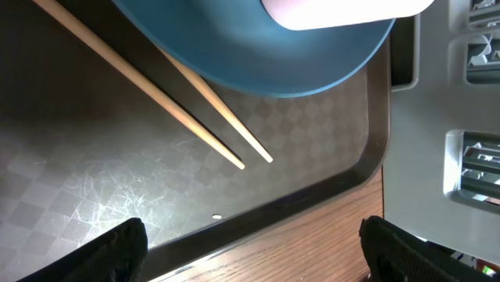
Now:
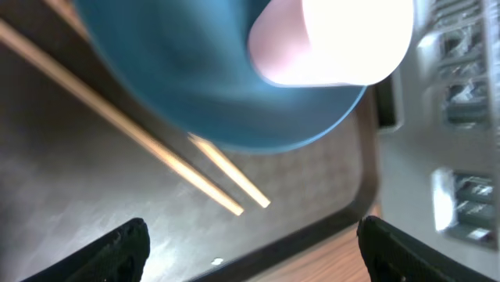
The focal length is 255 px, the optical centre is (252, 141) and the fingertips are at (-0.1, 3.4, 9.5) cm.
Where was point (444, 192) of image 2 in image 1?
[454, 155]
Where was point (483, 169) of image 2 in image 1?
out of view
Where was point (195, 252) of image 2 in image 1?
[194, 207]
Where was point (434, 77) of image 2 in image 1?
[463, 26]
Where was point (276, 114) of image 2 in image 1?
[286, 60]
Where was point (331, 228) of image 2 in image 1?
[334, 188]
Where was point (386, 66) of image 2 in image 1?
out of view
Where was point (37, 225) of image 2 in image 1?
[24, 170]
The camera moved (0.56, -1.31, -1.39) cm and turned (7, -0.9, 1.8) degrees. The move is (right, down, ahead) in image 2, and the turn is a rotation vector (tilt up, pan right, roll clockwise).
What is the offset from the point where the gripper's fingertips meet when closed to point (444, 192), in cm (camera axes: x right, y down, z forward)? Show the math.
Same point in image 1: (454, 155)
Lens distortion: small
With the camera's turn undone = (454, 155) rotated by (-7, 0.9, -1.8) degrees = (464, 180)
Parallax in x = 464 − 444 = 20 px
Pixels from centre = 464 − 252 = 212 px
Depth = (focal length × move right − pixels from centre × move ahead) ÷ parallax = (255 × 0.56 − 212 × (-1.39)) ÷ 20 = (142.8 − (-294.68)) ÷ 20 = 437.48 ÷ 20 = 21.9 cm
Right of the camera ≈ 16.8 cm
Down from the camera ≈ 4.4 cm
Offset = (right, down, depth) − fingertips = (16.8, 4.4, 21.9) − (-0.1, 3.4, 9.5) = (16.9, 1.0, 12.4) cm
Between the fingers? no
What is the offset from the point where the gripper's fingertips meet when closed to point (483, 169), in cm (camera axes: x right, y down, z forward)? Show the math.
Same point in image 1: out of view, so can't triangulate
Depth ≈ 18.5 cm
Right of the camera ≈ 17.1 cm
Down from the camera ≈ 2.1 cm
Offset = (right, down, depth) − fingertips = (17.1, 2.1, 18.5) − (-0.1, 3.4, 9.5) = (17.2, -1.3, 9.0) cm
Between the fingers? no
